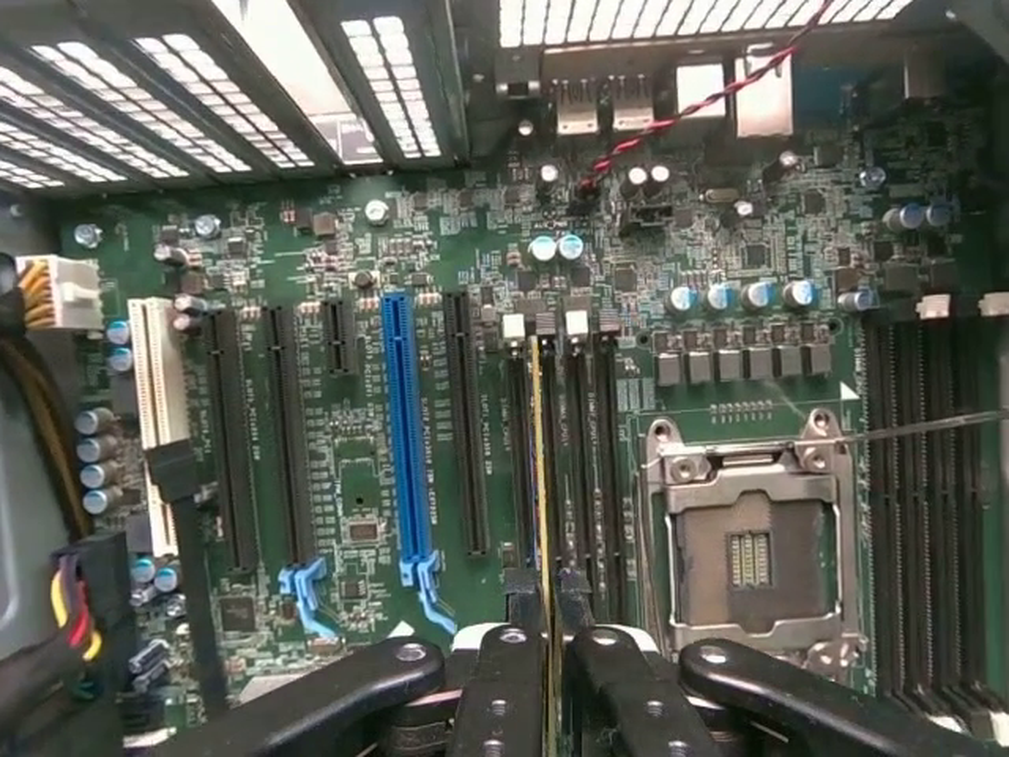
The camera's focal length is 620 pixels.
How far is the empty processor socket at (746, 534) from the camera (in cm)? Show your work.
True size: about 6.7 cm
Opposite edges: (668, 539), (857, 528)
Size in the image = sqrt((857 - 668)^2 + (539 - 528)^2) = 189 px
Distance = focal length * true size / size in the image = 620 * 6.7 / 189 = 22.0 cm
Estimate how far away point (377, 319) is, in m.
0.214
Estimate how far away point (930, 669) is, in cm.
21.8
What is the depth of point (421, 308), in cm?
21.4
